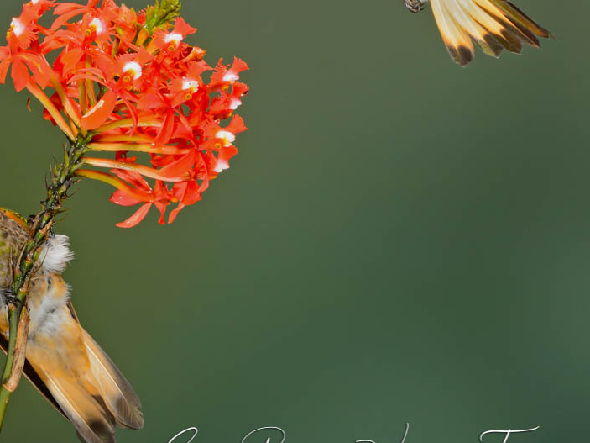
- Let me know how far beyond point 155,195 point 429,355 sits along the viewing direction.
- ~19.7 cm.
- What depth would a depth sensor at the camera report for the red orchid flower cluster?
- ~27.5 cm.
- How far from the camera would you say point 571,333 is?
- ~49.0 cm.
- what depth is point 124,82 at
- ~27.5 cm.
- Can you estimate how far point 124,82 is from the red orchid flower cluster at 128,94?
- ~0.3 cm.
